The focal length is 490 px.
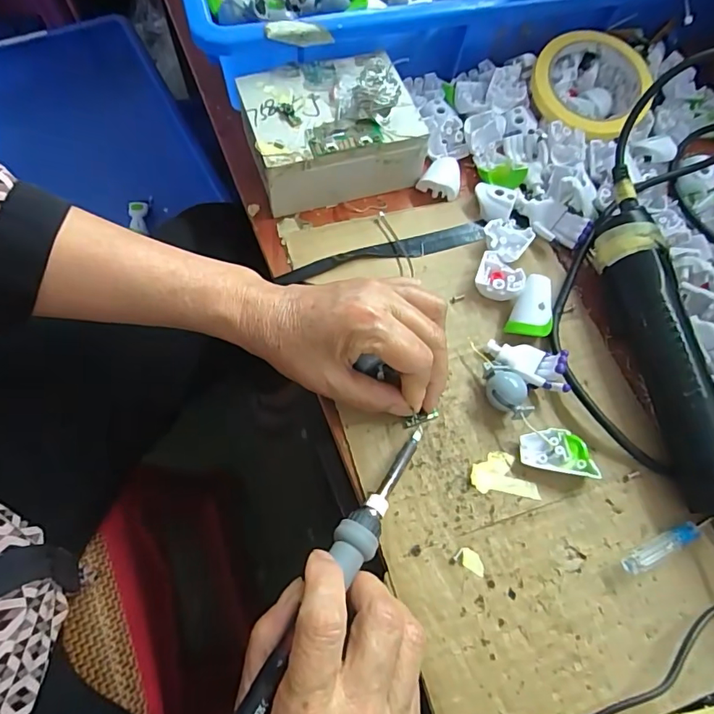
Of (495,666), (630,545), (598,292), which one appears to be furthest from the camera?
(598,292)

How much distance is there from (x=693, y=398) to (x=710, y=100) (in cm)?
31.2

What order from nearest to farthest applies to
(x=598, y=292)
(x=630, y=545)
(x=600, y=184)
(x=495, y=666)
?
(x=495, y=666)
(x=630, y=545)
(x=598, y=292)
(x=600, y=184)

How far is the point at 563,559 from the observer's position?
0.915 feet

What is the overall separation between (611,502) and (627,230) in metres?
0.175

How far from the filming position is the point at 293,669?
0.641 ft

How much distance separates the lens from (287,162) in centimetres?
33.2

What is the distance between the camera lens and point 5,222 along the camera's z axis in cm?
25.7

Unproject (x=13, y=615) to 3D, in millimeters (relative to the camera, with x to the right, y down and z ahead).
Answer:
(-197, 148, 279)

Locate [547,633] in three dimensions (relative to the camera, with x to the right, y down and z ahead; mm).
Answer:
(102, 149, 262)

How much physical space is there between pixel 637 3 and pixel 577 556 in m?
0.445

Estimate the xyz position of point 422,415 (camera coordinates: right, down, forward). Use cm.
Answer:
(4.1, 3.7, 30.8)

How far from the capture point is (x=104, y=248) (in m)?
0.274

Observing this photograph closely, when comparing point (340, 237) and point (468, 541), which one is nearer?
point (468, 541)

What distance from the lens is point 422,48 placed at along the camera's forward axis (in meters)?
0.395

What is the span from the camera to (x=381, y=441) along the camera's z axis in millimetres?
305

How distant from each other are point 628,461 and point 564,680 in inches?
5.08

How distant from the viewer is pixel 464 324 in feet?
1.120

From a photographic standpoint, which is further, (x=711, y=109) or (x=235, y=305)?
(x=711, y=109)

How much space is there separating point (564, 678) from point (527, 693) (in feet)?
0.071

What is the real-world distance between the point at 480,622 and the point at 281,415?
550 millimetres

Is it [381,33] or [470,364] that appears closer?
[470,364]

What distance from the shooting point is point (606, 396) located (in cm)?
32.3
